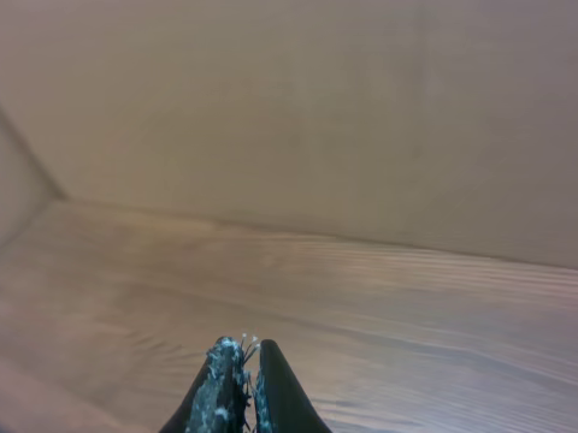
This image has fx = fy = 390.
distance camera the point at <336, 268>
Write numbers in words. six hundred thirty-three millimetres
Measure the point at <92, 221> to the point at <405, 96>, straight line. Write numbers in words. seven hundred twenty-nine millimetres
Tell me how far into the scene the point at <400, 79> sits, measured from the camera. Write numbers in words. four hundred forty-six millimetres
